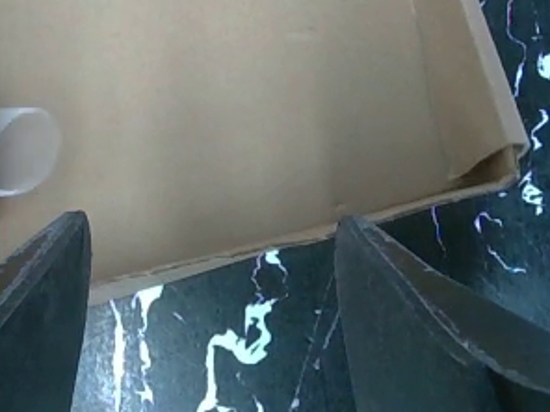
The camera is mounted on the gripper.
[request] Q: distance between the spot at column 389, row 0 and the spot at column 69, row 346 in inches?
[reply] 7.0 in
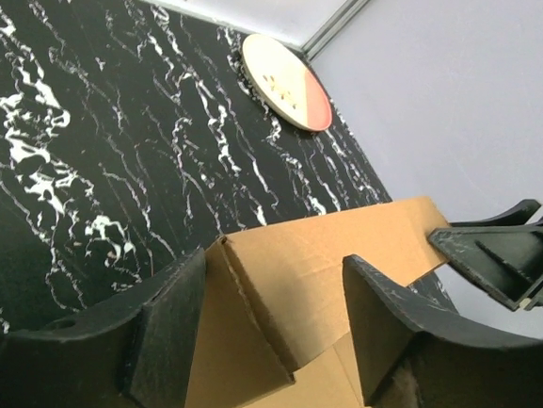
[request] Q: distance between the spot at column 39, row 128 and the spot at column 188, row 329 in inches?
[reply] 11.1 in
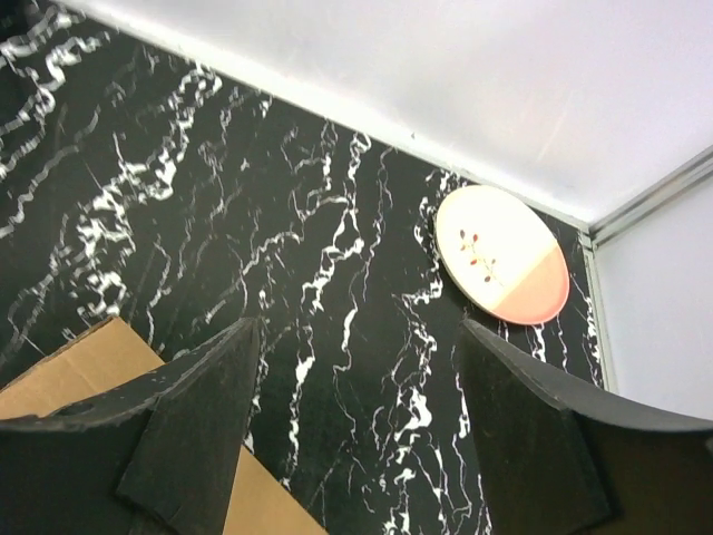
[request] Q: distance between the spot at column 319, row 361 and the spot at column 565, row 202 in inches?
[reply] 19.9 in
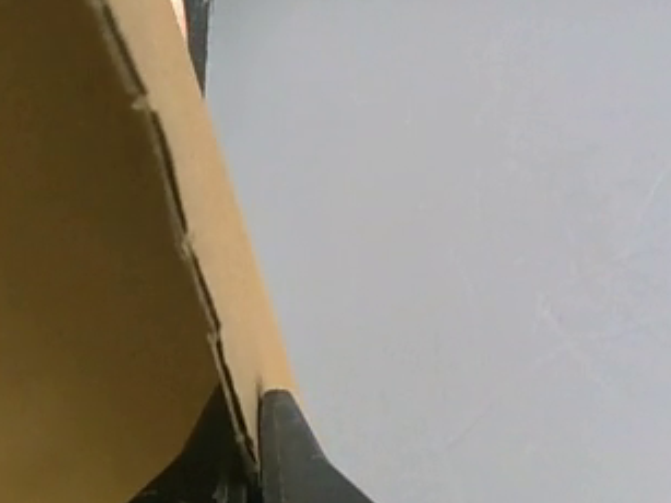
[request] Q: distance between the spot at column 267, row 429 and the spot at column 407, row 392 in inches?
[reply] 17.6 in
